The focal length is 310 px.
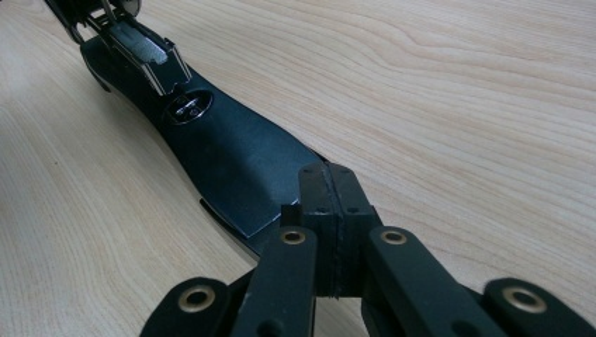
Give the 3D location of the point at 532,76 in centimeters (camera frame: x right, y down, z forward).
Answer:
(12.0, -4.7, 15.5)

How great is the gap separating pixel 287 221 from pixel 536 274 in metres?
0.089

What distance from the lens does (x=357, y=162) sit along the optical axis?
0.464 ft

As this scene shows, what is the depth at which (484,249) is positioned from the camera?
0.360ft

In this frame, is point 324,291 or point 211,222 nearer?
point 324,291

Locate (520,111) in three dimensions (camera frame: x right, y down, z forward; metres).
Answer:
(0.105, -0.027, 0.143)

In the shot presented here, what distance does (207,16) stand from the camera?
0.253m

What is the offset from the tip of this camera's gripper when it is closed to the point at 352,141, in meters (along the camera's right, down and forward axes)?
(0.018, -0.020, 0.037)

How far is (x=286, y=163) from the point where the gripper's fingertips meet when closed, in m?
0.020

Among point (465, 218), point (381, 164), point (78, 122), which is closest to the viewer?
point (465, 218)

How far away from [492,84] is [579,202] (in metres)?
0.070

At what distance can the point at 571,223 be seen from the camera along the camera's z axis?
0.110 meters

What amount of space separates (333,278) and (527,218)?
8.6 cm

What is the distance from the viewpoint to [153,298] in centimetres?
11.9

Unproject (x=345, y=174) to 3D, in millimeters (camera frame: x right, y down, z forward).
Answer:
(15, 2, 94)

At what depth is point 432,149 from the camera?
0.455 feet

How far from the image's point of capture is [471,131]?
141 mm

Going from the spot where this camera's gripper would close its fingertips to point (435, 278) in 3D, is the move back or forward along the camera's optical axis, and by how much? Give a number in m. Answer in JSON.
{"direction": "back", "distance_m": 0.056}

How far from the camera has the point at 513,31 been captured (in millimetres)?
177

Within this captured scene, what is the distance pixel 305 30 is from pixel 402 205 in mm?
149

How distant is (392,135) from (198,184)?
95mm

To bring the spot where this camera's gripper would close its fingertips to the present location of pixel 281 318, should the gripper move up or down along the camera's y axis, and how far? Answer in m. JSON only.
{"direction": "down", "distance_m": 0.017}

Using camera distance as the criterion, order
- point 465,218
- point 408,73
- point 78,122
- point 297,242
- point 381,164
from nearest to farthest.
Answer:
point 297,242
point 465,218
point 381,164
point 408,73
point 78,122

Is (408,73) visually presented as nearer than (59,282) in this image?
No

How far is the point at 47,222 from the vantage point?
0.150 m

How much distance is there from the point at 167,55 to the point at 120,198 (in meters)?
0.076

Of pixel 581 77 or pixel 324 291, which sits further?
pixel 581 77
